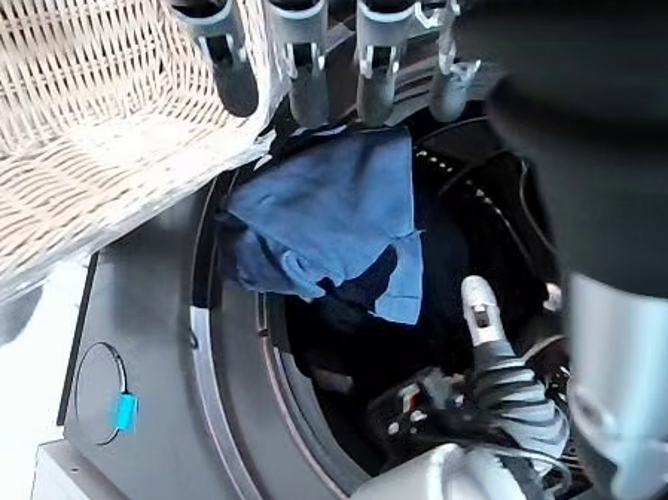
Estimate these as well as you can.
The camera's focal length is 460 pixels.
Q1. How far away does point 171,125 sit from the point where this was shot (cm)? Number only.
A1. 30.6

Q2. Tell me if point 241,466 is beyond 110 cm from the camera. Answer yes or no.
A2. No.

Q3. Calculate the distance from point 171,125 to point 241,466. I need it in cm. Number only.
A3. 32.2

